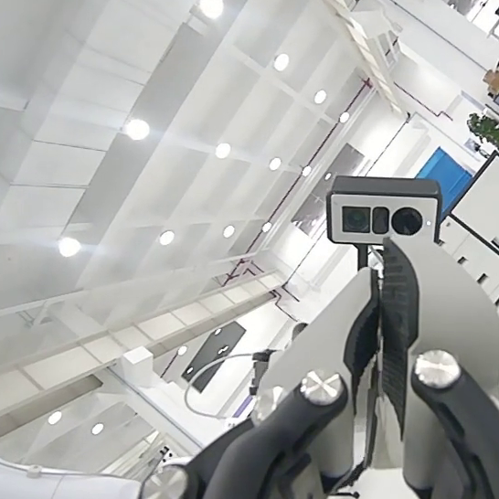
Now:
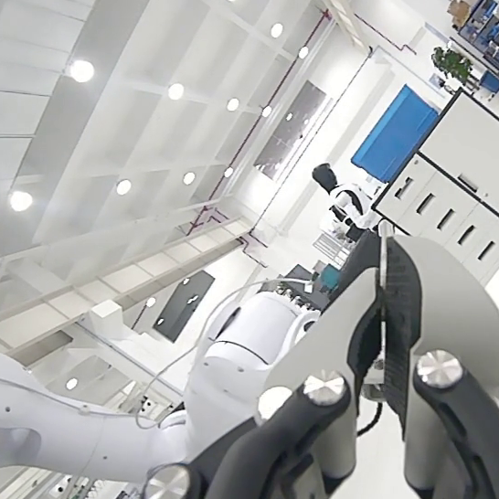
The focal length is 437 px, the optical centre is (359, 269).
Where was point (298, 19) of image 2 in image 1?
[341, 87]
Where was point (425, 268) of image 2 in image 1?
moved
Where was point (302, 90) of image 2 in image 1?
[341, 151]
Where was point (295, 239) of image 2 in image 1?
[326, 295]
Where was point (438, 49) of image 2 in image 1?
[473, 115]
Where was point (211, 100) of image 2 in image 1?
[255, 159]
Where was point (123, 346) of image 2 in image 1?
[150, 394]
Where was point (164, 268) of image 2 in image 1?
[198, 317]
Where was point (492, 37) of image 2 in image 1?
out of view
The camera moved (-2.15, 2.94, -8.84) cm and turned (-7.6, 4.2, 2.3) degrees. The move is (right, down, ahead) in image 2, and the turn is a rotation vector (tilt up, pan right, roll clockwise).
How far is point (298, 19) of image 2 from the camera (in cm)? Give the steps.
In image 1: (341, 87)
Lens distortion: too large to triangulate
Depth ≈ 604.9 cm
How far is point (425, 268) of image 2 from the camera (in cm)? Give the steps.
In image 1: it moved, so can't triangulate
Depth ≈ 10.4 cm
